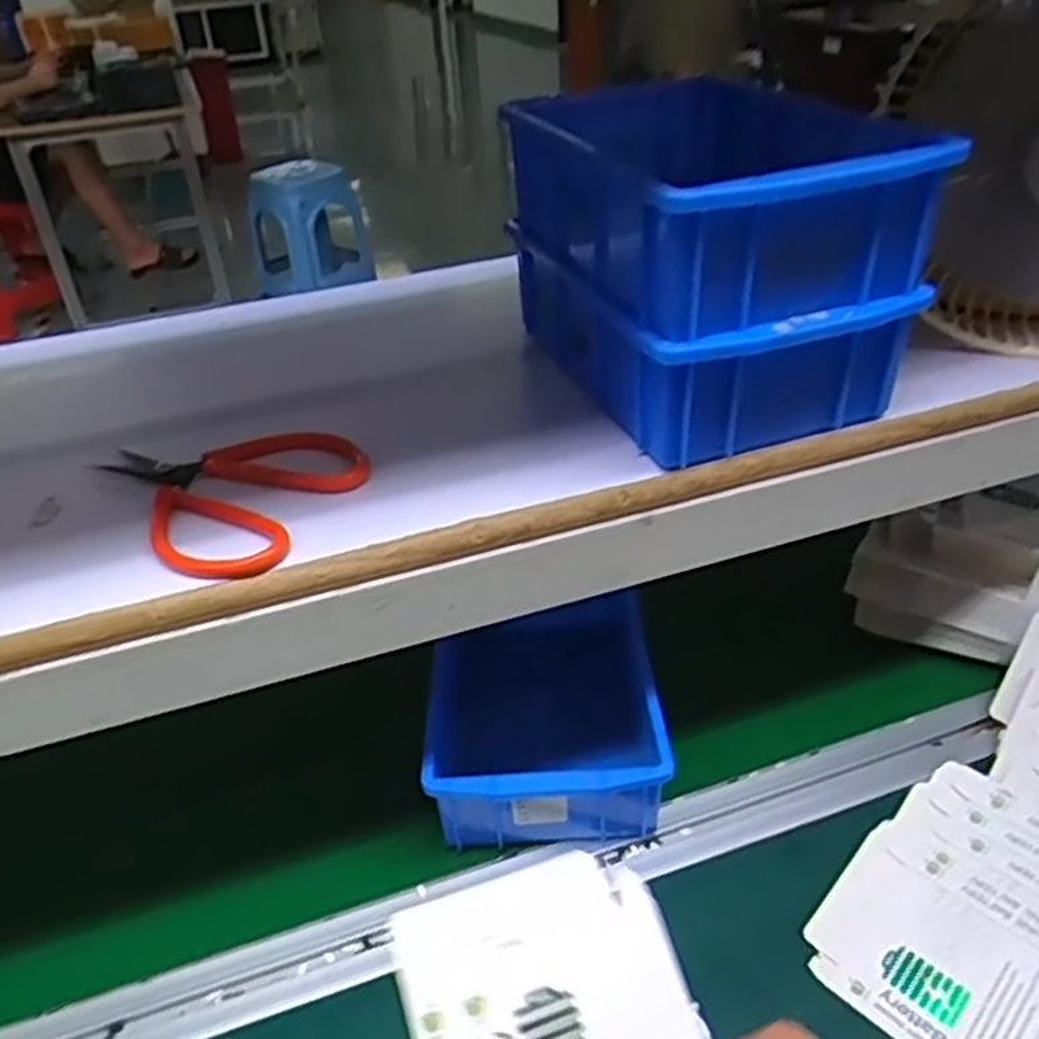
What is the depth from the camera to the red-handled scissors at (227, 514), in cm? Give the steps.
Edges: (98, 469), (353, 442)
True span parallel to the image plane ≈ 11.5 cm
Span in pixels = √((353 - 98)² + (469 - 442)²) = 256 px
Focal length ≈ 890 px
Depth = focal length × true span / span in pixels = 890 × 11.5 / 256 = 40.0 cm
